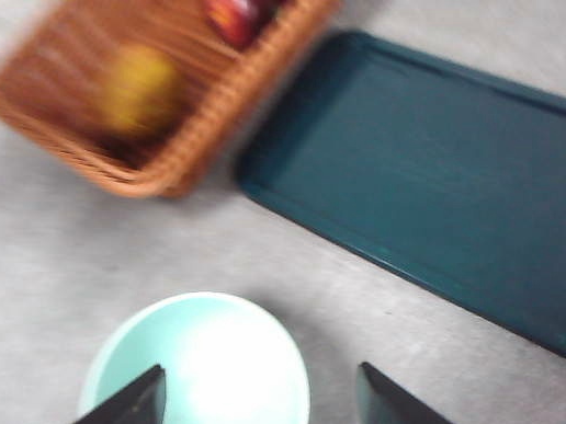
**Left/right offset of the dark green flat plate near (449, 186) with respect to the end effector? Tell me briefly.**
About 4.9 in right, I think.

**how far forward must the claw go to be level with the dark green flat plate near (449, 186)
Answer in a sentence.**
The dark green flat plate near (449, 186) is 8.6 in ahead.

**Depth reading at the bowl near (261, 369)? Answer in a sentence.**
The depth is 12.1 in.

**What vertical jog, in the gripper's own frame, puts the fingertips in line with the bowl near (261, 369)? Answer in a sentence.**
The TCP, moving up or down in the gripper's frame to center on the bowl near (261, 369), needs to go 4.0 in down.

